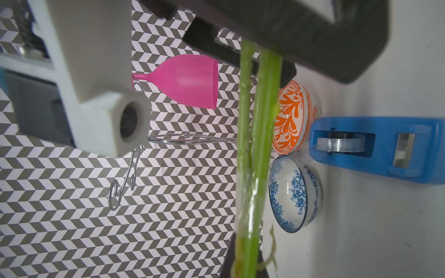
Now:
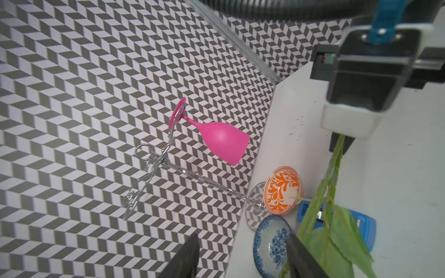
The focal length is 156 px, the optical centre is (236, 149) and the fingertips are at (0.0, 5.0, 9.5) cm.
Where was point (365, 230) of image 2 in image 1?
[431, 150]
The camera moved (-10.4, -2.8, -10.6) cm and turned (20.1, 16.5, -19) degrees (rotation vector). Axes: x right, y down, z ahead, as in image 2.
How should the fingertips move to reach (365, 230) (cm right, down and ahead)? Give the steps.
Same point in image 1: (431, 150)
Lens distortion: small, but non-square pixels can throw off triangulation
Estimated depth ~ 23.9 cm
Right of the camera ~ 19.8 cm
Down from the camera ~ 11.6 cm
Offset = (right, down, depth) - fingertips = (19.8, 11.6, 23.9) - (0.0, 5.0, 9.5) = (19.8, 6.6, 14.4) cm
Between the fingers? no
